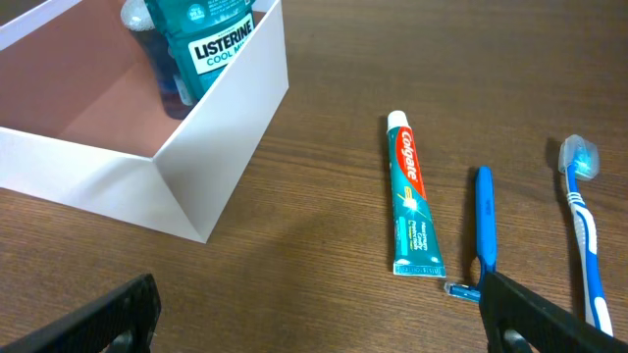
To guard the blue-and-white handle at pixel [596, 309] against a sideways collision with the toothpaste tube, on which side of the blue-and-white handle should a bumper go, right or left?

Left.

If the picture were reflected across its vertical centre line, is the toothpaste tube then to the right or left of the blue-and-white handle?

Right.

